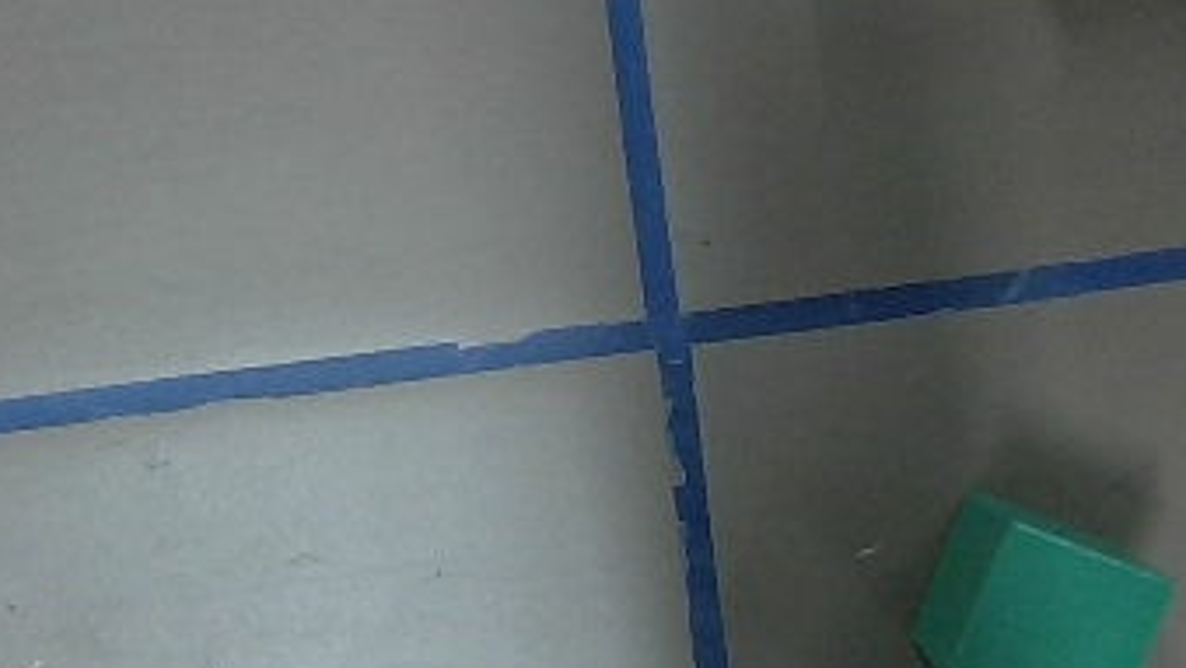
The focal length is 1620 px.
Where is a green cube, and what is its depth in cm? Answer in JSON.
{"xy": [1037, 624], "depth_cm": 44.9}
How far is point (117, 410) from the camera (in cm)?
48.7
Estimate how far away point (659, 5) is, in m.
0.474
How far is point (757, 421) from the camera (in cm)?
48.7
